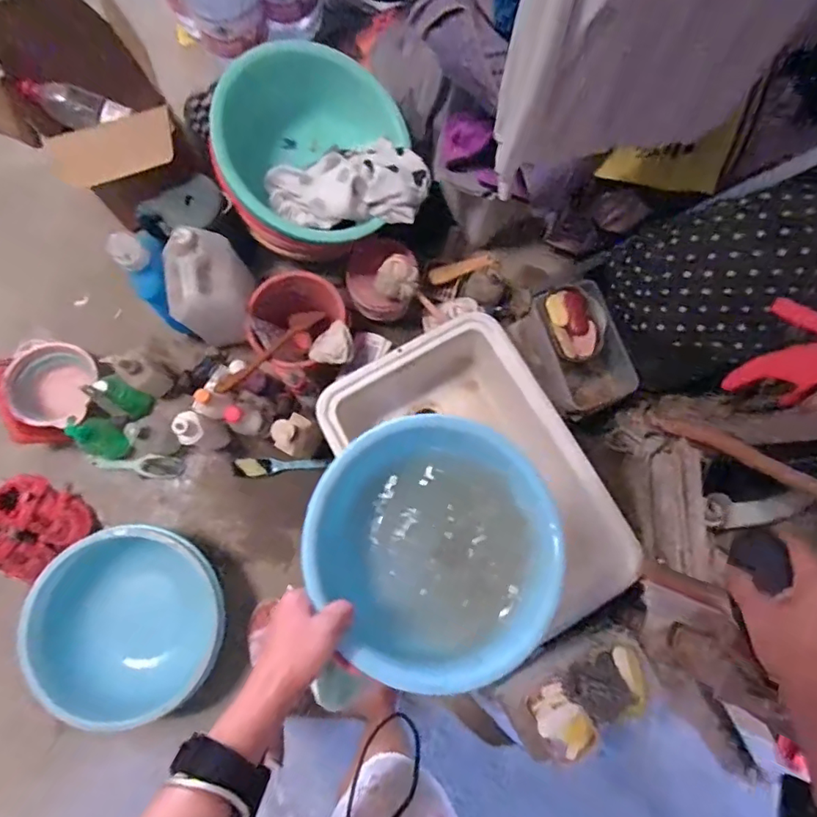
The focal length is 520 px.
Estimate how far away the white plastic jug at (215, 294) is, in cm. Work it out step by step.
Edge pixels: (209, 230), (209, 345)
Real span ≈ 24.0 cm
Apparent span = 345 − 230 = 115 px
Depth = focal length × real span ÷ apparent span = 520 × 24.0 ÷ 115 = 108.5 cm
